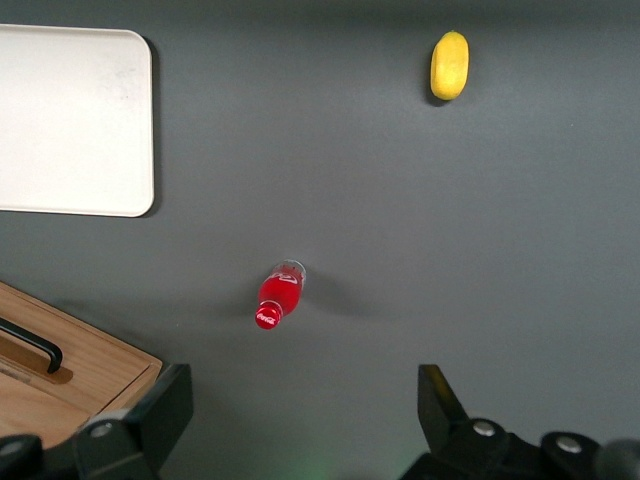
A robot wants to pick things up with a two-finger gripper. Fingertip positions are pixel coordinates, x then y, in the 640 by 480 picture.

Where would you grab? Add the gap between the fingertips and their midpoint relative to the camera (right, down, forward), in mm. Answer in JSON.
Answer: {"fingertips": [[254, 287], [291, 325]], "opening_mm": 60, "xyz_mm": [-58, 75, 436]}

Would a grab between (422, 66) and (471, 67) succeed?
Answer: Yes

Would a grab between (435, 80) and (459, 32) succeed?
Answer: No

